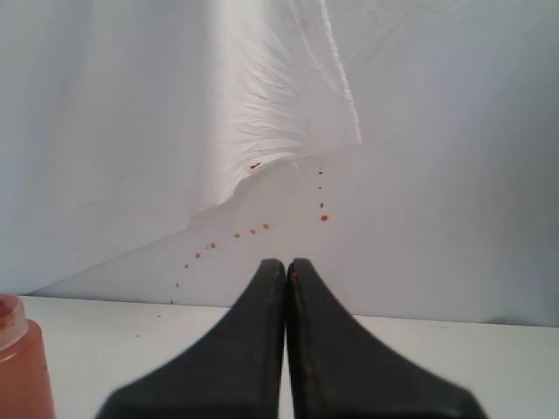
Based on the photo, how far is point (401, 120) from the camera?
1.756 ft

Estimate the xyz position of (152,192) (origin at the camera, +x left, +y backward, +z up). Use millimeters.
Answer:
(175, -598, -1)

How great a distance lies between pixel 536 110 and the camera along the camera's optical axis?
506 mm

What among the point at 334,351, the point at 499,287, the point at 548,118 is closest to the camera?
the point at 334,351

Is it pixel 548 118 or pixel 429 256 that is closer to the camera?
pixel 548 118

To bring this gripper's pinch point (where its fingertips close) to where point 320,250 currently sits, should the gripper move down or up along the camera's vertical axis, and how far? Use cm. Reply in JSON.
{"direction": "down", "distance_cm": 4.8}

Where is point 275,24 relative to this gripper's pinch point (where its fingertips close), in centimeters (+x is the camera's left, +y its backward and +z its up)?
(0.5, -37.3, 22.5)

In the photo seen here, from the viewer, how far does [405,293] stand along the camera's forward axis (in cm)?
59.9

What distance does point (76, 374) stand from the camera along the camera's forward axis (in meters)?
0.500

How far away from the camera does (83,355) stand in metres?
0.540

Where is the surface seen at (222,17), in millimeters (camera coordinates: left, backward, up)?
(62, -479, 193)

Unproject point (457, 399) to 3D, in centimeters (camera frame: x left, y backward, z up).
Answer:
(-2.2, -5.3, -2.5)

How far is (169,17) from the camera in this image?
497 millimetres

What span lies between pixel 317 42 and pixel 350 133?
11.8cm

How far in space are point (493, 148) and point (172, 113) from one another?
39.7 centimetres

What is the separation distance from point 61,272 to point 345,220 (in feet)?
1.482

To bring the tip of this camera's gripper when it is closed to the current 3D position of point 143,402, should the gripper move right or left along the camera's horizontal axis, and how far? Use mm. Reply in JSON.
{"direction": "left", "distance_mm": 18}

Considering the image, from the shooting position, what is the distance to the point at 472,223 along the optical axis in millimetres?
558

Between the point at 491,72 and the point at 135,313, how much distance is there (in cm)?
57.4

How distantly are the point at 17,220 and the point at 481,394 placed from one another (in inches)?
26.20

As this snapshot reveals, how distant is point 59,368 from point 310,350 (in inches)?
21.48

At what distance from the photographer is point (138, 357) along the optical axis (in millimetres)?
532

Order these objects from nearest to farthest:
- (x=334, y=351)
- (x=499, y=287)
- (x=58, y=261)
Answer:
(x=334, y=351) → (x=499, y=287) → (x=58, y=261)

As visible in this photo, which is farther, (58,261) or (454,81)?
(58,261)

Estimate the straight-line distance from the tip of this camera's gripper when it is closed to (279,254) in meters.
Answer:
0.501

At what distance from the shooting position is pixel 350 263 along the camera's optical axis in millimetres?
603
